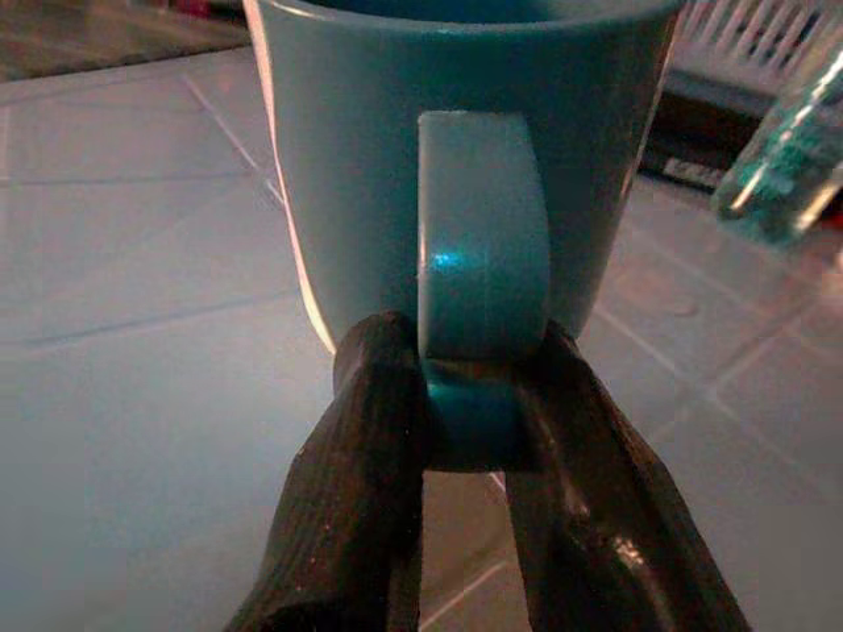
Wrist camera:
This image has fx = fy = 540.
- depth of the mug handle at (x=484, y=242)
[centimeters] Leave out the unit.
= 6.2
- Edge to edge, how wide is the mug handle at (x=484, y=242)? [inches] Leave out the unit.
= 0.6
